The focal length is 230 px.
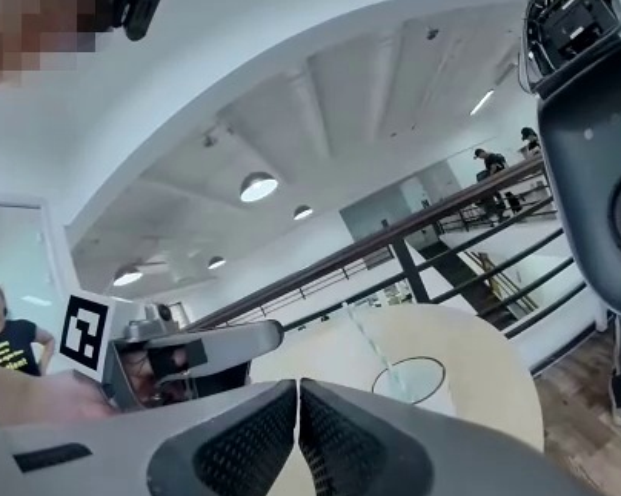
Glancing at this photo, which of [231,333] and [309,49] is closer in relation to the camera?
[231,333]

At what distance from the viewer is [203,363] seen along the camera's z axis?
158mm

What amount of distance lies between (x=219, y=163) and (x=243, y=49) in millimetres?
3373

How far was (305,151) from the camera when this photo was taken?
542.6cm

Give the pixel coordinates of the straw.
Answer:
[369, 341]

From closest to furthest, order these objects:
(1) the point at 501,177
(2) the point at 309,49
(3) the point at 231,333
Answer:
(3) the point at 231,333, (1) the point at 501,177, (2) the point at 309,49

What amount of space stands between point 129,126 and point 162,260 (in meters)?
3.720

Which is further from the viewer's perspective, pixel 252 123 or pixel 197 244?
pixel 197 244

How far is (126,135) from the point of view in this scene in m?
1.281

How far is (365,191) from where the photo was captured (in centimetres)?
633.3

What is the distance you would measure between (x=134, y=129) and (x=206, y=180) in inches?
131.77

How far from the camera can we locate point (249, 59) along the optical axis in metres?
1.126

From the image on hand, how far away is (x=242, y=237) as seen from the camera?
6.696 metres

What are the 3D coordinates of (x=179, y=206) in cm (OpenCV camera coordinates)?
(-277.2, -90.5, 447.8)

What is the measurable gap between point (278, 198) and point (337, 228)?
184.4 centimetres

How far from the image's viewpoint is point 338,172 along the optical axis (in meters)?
6.336

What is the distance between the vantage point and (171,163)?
343.6 centimetres

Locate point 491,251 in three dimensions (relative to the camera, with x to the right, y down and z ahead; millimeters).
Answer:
(3845, 26, 4276)
